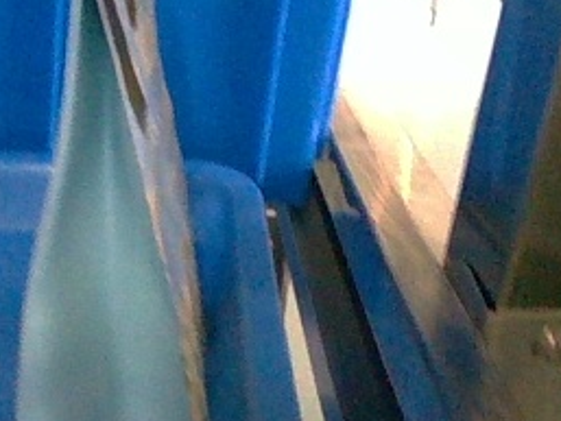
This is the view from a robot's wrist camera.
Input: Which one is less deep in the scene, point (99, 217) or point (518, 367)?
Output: It looks like point (99, 217) is nearer.
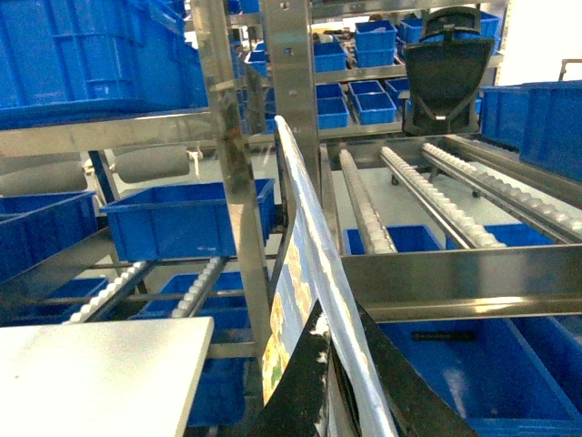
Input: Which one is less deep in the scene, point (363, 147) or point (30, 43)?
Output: It looks like point (30, 43) is nearer.
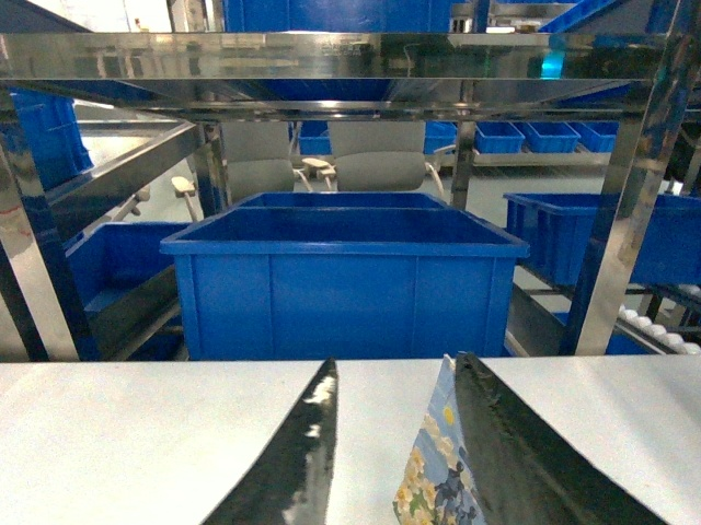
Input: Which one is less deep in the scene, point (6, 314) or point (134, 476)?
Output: It looks like point (134, 476) is nearer.
